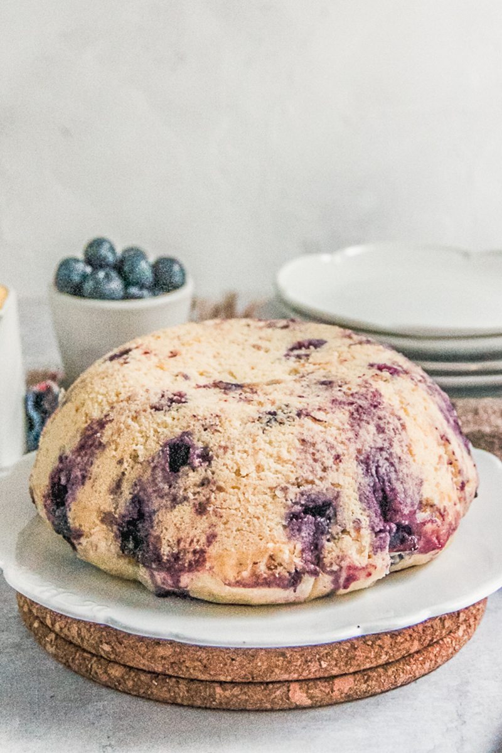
Input: So how long's the white ceramic cup at pixel (110, 323)?
Output: Maybe 2.9 inches.
Input: What's the real length of the pile of blueberry in cup at pixel (117, 272), longest dimension?
Output: Best guess, 2.7 inches.
Input: If I'm looking through this camera, how far away is the cork mat at pixel (247, 658)?
Output: Its depth is about 20.6 inches.
Input: I'm curious how long the stacked cork mat at pixel (251, 666) is.
Output: Looks like 6.4 inches.
